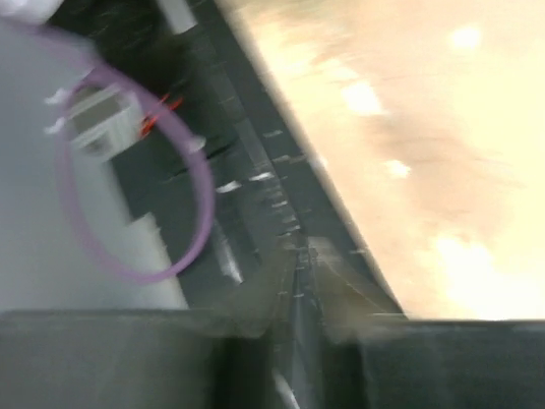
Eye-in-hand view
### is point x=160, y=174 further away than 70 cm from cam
No

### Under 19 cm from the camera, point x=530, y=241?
No

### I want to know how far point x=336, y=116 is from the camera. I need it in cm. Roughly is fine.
34 cm

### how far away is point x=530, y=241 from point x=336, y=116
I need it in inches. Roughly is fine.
7 in

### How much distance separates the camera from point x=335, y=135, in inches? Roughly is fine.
13 in

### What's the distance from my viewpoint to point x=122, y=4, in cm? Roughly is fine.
26 cm

